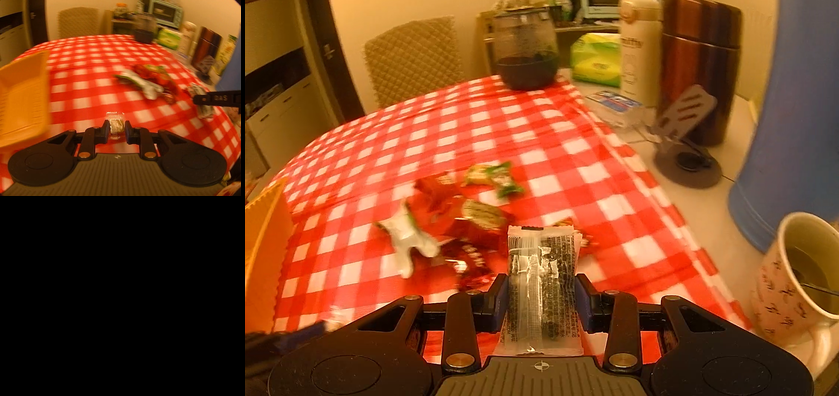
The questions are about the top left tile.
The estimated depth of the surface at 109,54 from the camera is 39.4 cm.
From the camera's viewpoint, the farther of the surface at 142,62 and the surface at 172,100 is the surface at 142,62.
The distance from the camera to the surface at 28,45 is 213.7 cm.
